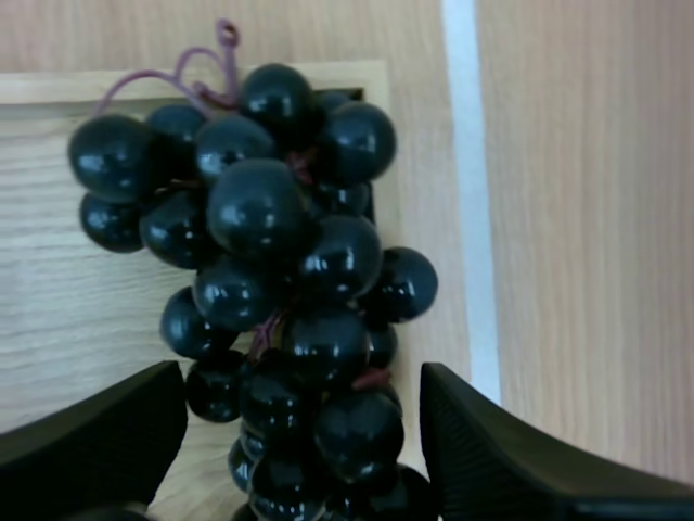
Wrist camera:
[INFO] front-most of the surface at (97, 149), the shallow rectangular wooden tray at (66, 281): the surface at (97, 149)
